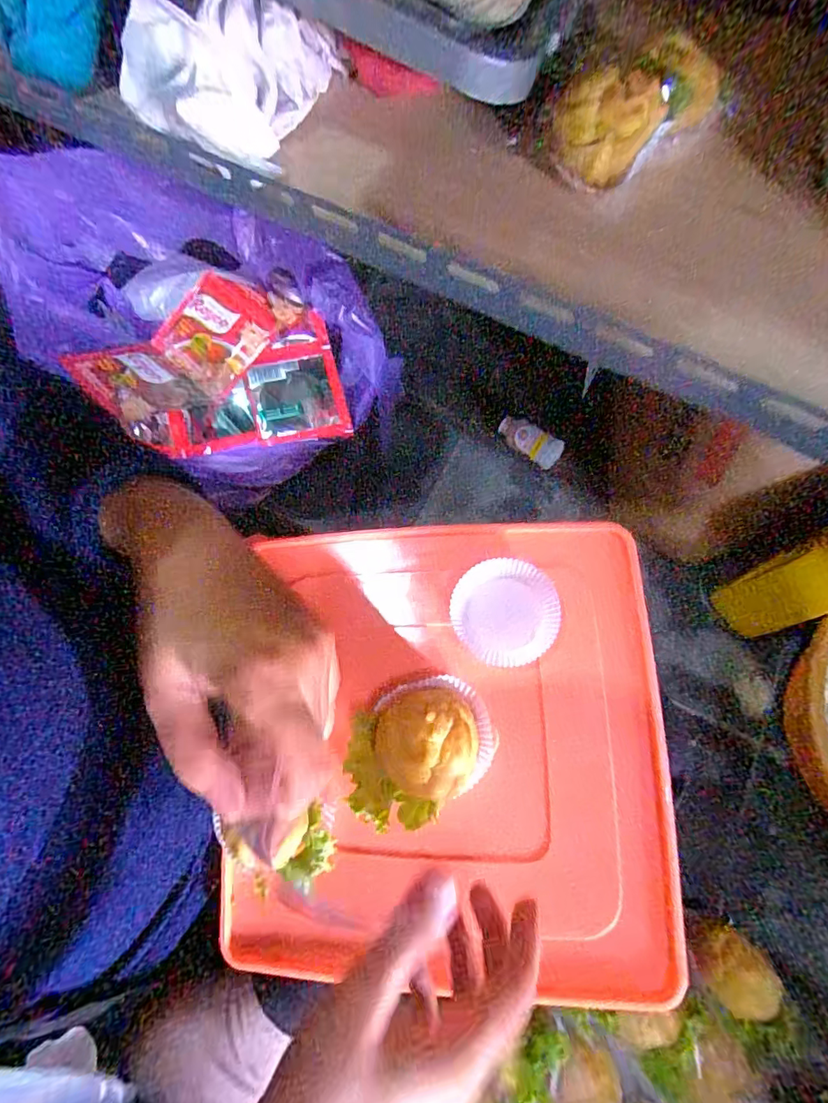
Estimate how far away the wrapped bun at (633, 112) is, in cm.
33.8
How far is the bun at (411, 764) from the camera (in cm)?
32.0
